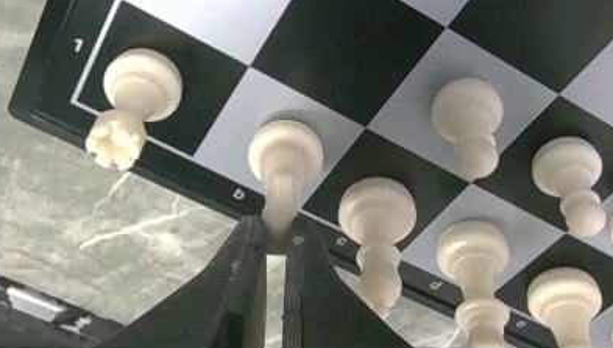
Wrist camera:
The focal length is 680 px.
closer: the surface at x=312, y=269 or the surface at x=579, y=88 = surface at x=312, y=269
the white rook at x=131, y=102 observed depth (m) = 0.149
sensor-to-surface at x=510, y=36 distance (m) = 0.145
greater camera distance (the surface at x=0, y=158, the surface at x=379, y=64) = surface at x=0, y=158
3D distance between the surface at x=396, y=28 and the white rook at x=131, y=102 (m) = 0.060
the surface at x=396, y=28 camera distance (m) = 0.145
